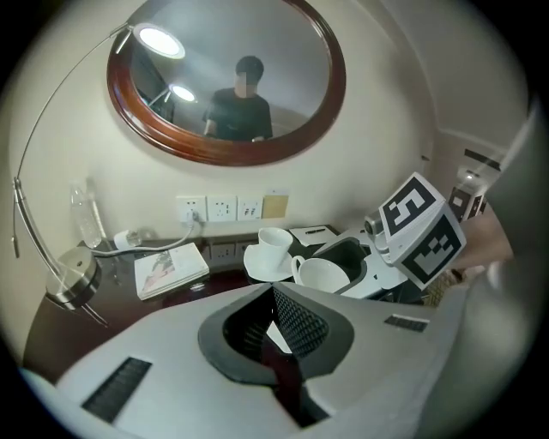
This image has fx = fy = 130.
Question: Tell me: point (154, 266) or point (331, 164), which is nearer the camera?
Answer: point (154, 266)

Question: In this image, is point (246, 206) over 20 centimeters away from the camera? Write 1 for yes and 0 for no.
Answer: 1

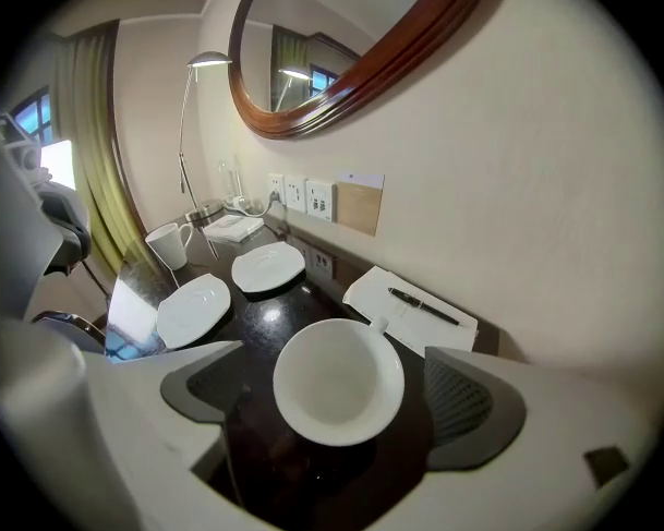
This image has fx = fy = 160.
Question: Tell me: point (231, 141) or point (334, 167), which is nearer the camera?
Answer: point (334, 167)

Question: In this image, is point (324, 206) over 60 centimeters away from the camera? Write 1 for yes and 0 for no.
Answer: 0

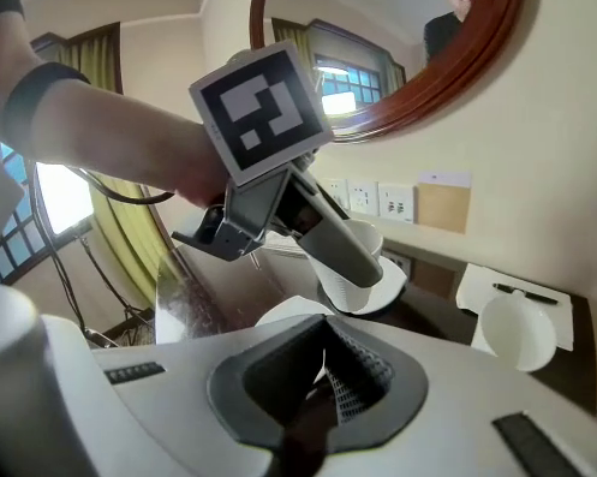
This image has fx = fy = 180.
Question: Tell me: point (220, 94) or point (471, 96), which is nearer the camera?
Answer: point (220, 94)

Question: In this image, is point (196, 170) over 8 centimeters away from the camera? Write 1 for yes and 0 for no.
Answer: 1

